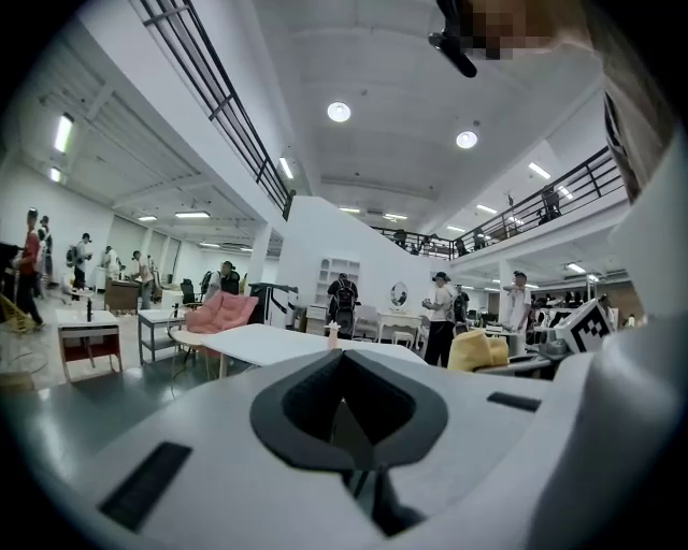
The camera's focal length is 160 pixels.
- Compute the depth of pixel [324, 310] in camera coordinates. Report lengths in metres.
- Maybe 3.059 metres.
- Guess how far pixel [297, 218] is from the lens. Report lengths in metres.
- The camera is 4.188 metres from pixel [297, 218].
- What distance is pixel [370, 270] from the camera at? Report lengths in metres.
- The camera is 3.870 metres from pixel [370, 270].
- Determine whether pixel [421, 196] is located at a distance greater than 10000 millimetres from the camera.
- Nope.
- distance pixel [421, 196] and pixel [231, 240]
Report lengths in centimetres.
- I get 826.9 centimetres.
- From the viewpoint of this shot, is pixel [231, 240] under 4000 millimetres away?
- Nope.
